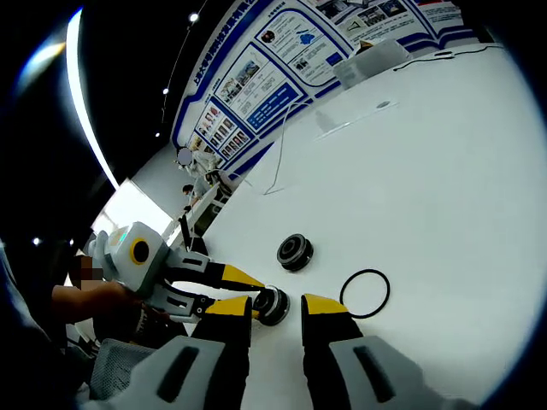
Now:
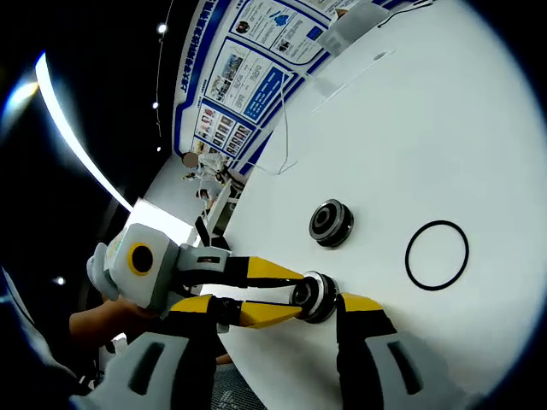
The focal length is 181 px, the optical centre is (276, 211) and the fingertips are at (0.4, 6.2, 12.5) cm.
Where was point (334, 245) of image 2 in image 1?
[293, 270]
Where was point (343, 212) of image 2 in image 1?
[305, 245]
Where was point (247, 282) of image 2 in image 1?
[220, 284]
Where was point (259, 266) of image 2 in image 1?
[232, 273]
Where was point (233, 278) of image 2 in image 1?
[209, 279]
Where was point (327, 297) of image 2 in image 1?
[280, 307]
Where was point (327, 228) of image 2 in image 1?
[290, 256]
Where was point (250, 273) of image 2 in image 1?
[224, 277]
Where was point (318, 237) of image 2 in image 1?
[282, 261]
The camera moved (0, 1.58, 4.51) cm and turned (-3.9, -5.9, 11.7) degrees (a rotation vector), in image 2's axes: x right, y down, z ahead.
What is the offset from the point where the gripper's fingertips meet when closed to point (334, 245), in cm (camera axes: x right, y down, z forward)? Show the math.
In image 1: (293, 270)
Lens distortion: too large to triangulate
Estimated depth ≈ 15.6 cm
Right of the camera ≈ 5.2 cm
Down from the camera ≈ 3.1 cm
Offset = (right, down, depth) - fingertips = (5.2, 3.1, 15.6) - (0.4, 6.2, 12.5) = (4.8, -3.1, 3.1) cm
Between the fingers? no
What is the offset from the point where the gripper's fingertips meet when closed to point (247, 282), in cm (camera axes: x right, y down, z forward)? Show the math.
In image 1: (220, 284)
Lens distortion: small
With the camera's turn undone = (220, 284) rotated by (3.9, 5.9, -11.7) degrees = (255, 276)
Disparity in x = 255 - 247 = 8 px, too small to triangulate
Estimated depth ≈ 14.2 cm
Right of the camera ≈ -2.5 cm
Down from the camera ≈ 5.9 cm
Offset = (right, down, depth) - fingertips = (-2.5, 5.9, 14.2) - (0.4, 6.2, 12.5) = (-2.9, -0.3, 1.7) cm
Between the fingers? no
